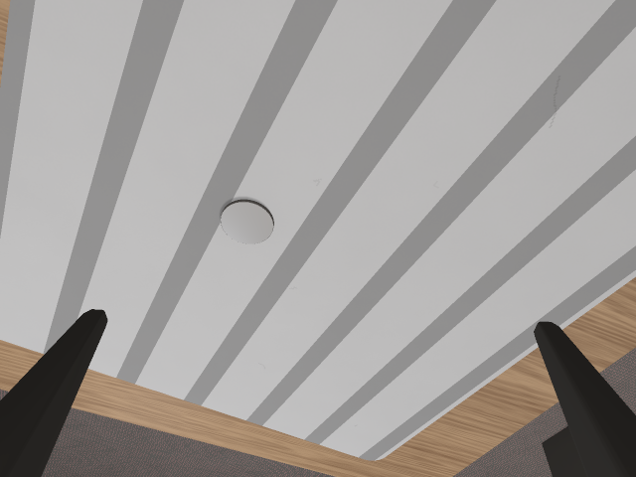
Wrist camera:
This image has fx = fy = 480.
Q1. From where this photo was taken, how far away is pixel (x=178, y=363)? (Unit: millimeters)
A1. 273 mm

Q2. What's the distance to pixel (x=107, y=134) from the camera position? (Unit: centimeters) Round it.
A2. 18 cm

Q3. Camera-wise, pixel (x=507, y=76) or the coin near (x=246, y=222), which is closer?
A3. pixel (x=507, y=76)

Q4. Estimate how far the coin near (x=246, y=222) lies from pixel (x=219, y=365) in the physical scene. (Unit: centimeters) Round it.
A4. 11 cm

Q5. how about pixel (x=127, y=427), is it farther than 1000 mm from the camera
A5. yes

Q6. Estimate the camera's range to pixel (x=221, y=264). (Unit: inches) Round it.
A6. 9 in

